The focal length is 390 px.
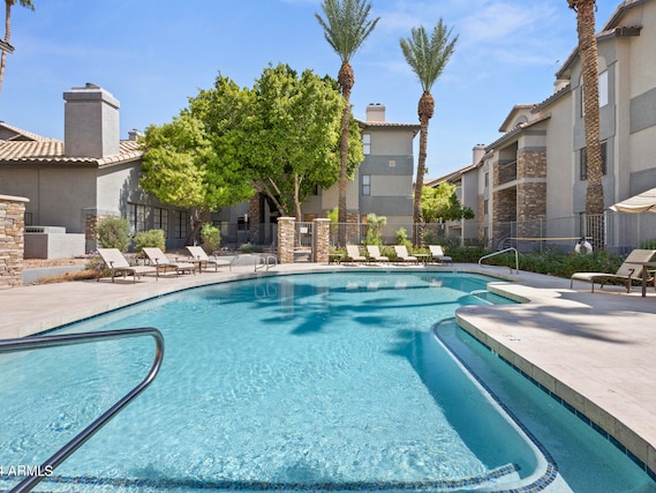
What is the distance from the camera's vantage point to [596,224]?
14.4 metres

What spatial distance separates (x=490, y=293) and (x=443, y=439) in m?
9.30

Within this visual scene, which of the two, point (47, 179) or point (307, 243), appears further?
point (307, 243)

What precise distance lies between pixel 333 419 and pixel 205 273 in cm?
1228

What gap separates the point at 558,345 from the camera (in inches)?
202

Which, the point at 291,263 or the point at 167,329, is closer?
the point at 167,329

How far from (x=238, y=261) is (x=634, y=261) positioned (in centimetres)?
1608

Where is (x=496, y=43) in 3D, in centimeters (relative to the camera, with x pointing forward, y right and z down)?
(1537, 669, -805)

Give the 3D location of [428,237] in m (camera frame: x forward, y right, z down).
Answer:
(24.69, 6.37, -0.59)

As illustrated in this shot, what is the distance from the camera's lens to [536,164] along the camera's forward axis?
2196 cm

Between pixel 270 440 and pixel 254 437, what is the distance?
182 millimetres

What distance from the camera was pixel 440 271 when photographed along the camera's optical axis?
18.0 m

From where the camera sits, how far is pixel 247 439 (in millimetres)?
3753

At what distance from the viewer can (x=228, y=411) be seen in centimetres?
434

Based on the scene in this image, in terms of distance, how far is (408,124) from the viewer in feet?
98.3

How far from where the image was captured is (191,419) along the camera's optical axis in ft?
13.6

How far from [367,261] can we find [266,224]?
13.1 m

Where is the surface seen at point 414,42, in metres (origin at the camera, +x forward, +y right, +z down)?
(23.23, 5.16, -12.15)

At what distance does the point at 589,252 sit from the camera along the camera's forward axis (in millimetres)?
14352

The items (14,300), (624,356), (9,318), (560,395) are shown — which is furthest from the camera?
(14,300)

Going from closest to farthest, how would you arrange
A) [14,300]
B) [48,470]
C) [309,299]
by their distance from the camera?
[48,470], [14,300], [309,299]

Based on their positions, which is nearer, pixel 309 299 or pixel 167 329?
pixel 167 329

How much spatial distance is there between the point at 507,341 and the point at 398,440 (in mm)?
2600
